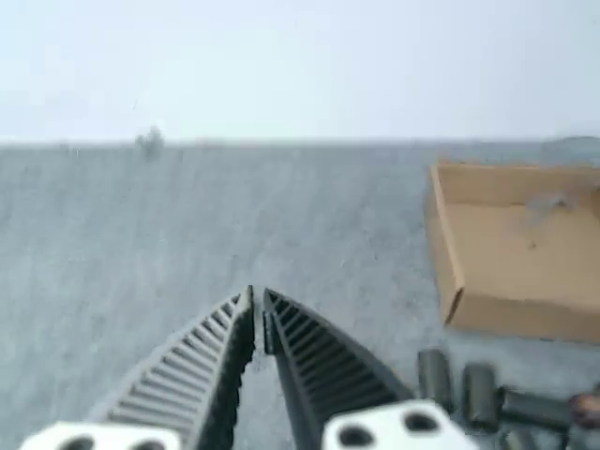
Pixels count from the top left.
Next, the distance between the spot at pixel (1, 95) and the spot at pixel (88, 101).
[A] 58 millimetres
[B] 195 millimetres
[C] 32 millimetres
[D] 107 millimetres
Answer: [D]
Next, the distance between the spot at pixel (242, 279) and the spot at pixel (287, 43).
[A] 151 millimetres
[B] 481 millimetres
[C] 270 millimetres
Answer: [C]
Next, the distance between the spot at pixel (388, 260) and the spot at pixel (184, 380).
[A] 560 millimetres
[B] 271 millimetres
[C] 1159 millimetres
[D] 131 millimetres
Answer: [B]
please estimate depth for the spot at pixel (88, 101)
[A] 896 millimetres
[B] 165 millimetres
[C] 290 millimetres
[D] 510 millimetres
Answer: [D]
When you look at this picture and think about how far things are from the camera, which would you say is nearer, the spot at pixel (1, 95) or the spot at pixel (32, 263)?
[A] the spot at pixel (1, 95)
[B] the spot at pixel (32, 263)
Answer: [B]
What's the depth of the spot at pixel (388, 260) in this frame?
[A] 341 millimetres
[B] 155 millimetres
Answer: [A]
